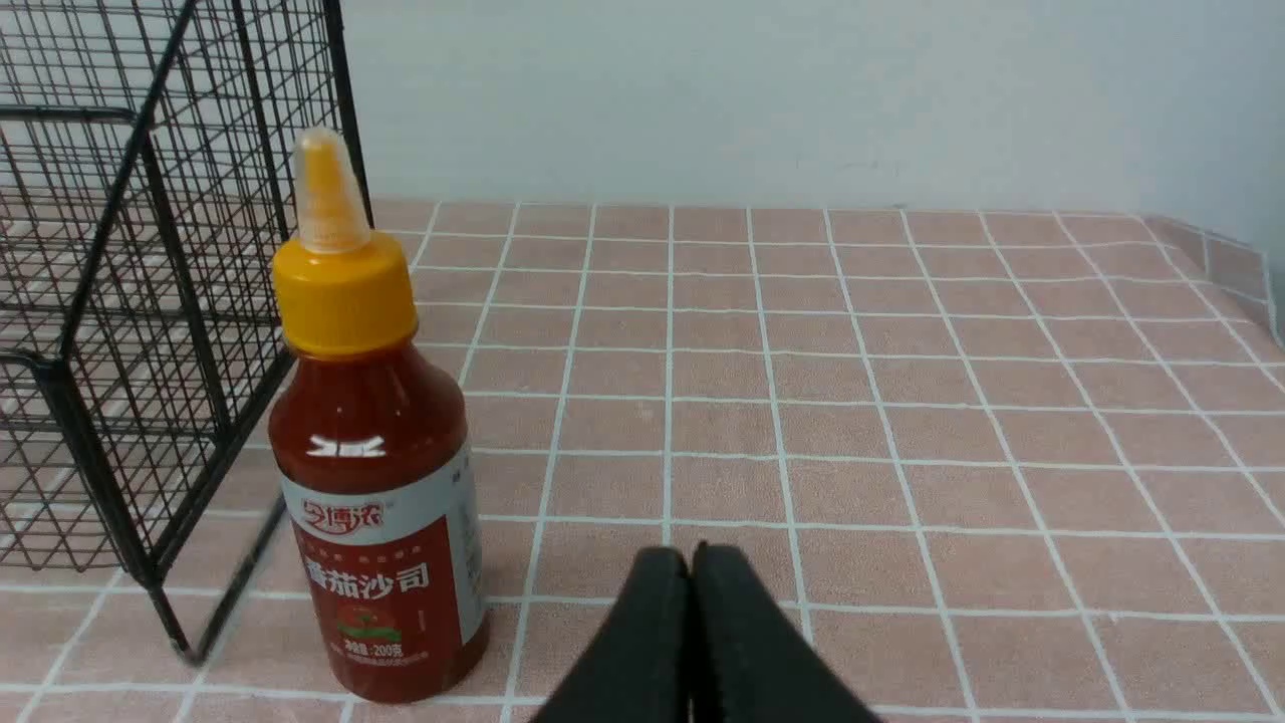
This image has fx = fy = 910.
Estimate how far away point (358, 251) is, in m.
0.216
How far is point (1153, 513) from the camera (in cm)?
36.0
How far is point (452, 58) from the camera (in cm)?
54.1
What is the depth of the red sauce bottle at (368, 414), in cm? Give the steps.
Real size: about 4.9 cm
Endpoints: (269, 426), (463, 403)
Size in the image = sqrt((463 - 269)^2 + (426 - 403)^2) = 195 px
Distance = focal length * real size / size in the image = 910 * 4.9 / 195 = 22.9 cm
